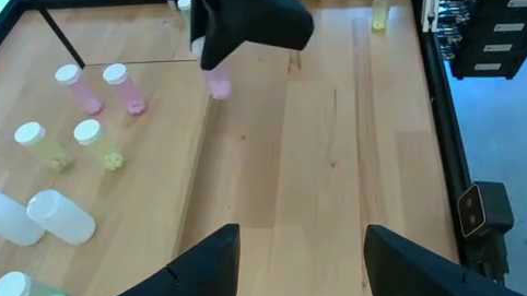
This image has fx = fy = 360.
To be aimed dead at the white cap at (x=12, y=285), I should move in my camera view down.
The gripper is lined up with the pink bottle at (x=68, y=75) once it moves 241 millimeters to the left and 35 millimeters up.
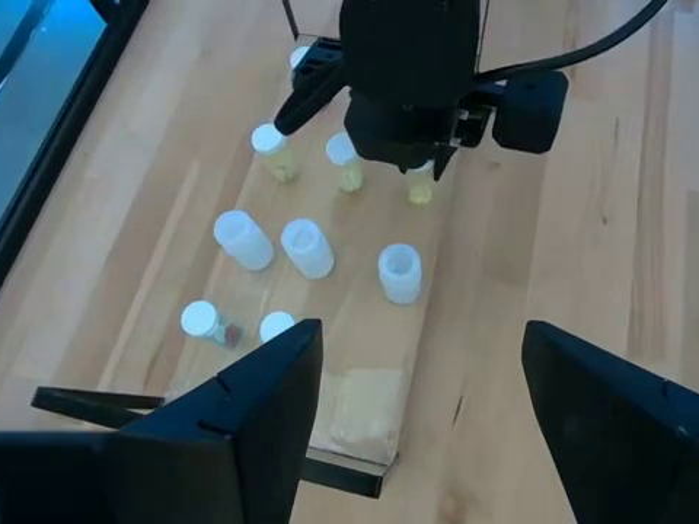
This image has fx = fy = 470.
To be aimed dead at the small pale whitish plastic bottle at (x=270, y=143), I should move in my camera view up.
